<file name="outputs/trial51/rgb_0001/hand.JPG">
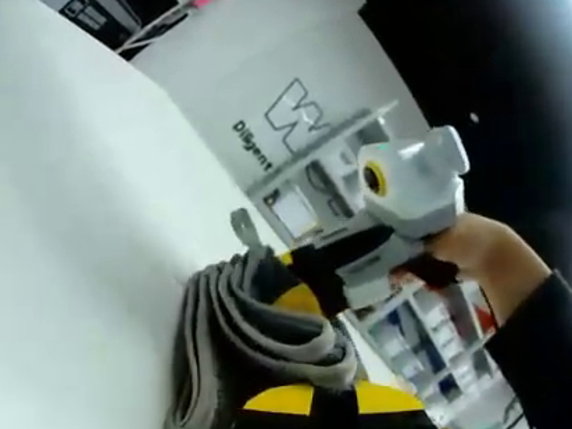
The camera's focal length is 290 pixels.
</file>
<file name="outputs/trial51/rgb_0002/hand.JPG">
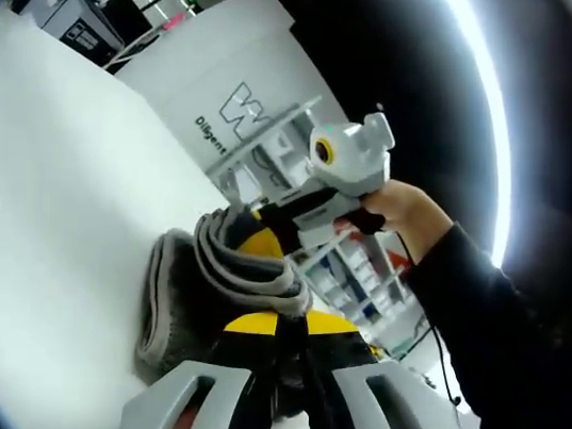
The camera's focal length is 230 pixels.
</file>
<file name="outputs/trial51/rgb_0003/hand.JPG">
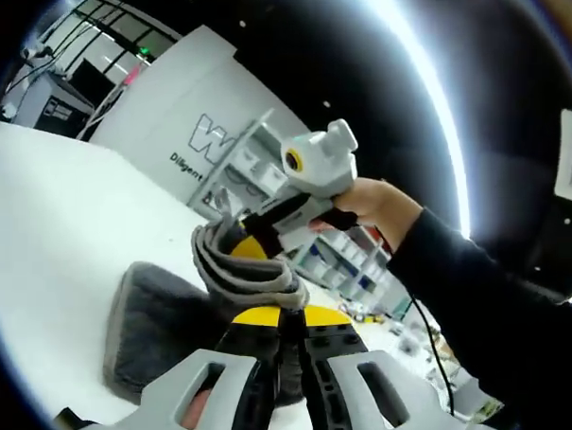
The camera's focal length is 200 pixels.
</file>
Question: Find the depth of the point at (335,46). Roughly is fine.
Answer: It's roughly 1.6 m from the lens.

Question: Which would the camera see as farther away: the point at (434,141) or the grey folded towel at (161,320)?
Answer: My answer is the point at (434,141).

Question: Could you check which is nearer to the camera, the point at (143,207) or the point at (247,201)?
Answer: The point at (143,207), I think.

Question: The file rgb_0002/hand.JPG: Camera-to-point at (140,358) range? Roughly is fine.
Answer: The camera is 0.1 m from the point at (140,358).

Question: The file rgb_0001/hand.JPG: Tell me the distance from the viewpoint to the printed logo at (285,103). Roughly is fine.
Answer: That's 2.5 m.

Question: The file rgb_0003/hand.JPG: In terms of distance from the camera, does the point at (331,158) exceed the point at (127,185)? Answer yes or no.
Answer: no

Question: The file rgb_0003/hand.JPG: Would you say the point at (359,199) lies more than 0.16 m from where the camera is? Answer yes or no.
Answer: yes

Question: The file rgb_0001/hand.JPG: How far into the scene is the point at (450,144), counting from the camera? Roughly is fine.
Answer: That's 0.2 m.

